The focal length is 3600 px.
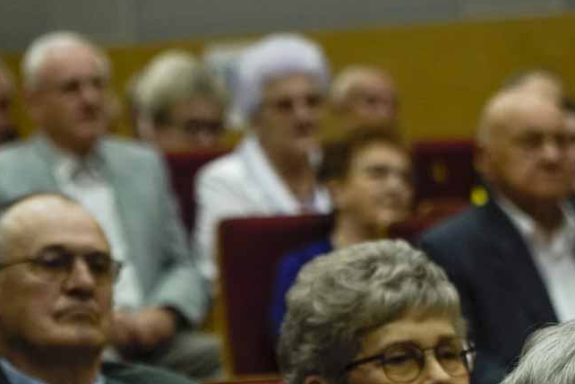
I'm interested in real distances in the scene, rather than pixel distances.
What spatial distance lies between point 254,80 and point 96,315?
157 inches

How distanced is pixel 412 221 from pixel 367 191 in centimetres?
31

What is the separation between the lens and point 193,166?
11.1 m

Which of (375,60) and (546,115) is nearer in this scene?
(546,115)

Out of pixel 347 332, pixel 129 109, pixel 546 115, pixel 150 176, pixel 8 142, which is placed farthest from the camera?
pixel 129 109

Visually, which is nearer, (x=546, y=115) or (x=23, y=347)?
(x=23, y=347)

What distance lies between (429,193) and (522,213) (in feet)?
11.7

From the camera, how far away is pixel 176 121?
39.8 feet

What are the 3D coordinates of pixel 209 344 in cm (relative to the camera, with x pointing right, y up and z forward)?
(-19, -38, 893)

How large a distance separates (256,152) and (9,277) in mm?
3575

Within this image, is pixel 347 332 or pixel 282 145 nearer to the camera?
pixel 347 332

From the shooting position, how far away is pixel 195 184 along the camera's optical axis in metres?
11.0

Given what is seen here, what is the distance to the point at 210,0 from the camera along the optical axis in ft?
52.7

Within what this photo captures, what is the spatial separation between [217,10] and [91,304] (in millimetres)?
9592

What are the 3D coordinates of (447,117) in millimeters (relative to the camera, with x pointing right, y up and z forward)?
(671, 314, 15119)

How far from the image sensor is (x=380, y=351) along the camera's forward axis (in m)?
5.33

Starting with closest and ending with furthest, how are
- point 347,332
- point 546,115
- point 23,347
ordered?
point 347,332
point 23,347
point 546,115

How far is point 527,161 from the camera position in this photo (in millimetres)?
8072

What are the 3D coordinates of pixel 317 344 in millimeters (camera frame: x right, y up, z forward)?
(45, -230, 5415)

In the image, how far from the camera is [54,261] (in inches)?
258

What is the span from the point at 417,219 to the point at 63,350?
2136 millimetres

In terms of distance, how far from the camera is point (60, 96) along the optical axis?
963cm

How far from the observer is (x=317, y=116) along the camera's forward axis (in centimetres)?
1027
